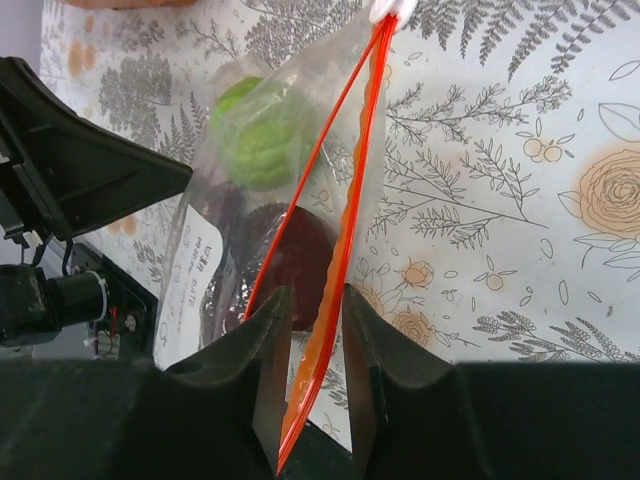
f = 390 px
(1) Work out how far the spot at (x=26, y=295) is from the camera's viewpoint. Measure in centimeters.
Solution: 40.6 centimeters
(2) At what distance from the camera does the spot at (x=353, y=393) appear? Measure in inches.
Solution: 4.1 inches
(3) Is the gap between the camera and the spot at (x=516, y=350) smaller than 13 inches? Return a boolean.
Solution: True
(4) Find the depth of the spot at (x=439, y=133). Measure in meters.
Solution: 0.238 meters
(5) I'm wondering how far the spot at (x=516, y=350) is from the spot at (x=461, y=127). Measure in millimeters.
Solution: 133 millimeters
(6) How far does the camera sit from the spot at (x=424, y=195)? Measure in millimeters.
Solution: 247 millimeters
